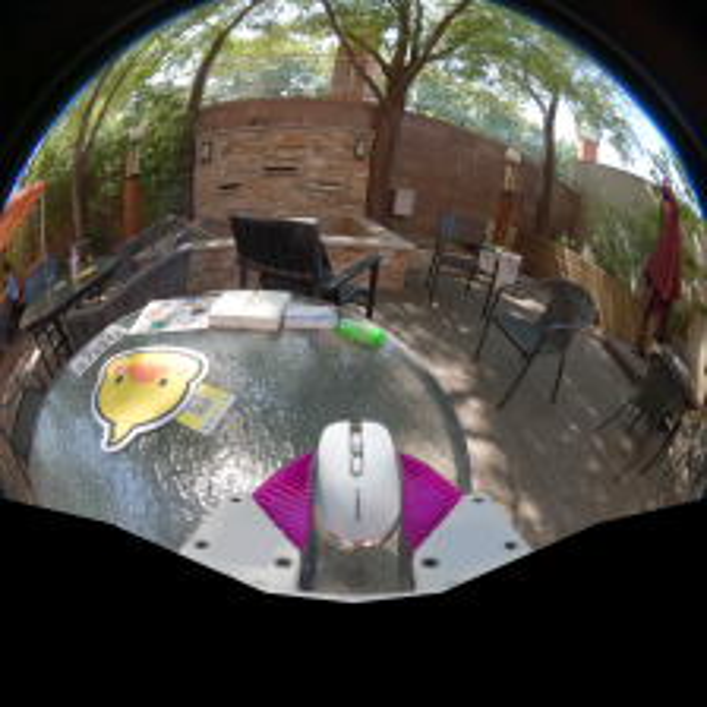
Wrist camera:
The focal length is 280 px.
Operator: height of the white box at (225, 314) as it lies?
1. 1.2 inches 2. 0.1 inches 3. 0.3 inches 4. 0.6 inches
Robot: 1. 1.2 inches
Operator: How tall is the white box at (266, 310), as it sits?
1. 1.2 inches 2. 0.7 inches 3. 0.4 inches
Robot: 1. 1.2 inches
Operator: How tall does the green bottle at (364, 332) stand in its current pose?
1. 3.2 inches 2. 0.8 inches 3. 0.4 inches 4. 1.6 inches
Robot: 2. 0.8 inches
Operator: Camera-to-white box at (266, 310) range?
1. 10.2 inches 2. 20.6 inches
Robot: 2. 20.6 inches
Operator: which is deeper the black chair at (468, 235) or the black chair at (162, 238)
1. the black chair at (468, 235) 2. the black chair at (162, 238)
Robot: 1. the black chair at (468, 235)
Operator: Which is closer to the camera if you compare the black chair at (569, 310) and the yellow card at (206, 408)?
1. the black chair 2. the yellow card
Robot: 2. the yellow card
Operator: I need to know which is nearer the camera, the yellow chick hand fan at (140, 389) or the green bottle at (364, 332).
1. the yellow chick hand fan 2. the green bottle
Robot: 1. the yellow chick hand fan
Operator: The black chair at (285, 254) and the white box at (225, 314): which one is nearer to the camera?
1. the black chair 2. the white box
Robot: 2. the white box
